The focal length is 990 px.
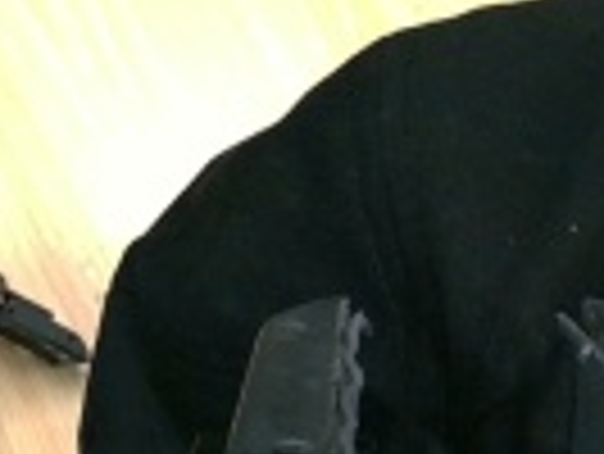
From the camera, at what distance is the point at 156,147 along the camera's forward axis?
1.464ft

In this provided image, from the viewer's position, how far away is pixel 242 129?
45.2cm

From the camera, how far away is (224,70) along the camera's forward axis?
1.531 feet

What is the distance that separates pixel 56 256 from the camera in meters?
0.421

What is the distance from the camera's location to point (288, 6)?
48.4cm

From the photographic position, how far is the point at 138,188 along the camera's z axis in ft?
1.434

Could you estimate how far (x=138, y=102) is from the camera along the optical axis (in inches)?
18.02

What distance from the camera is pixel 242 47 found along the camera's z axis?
0.472 metres
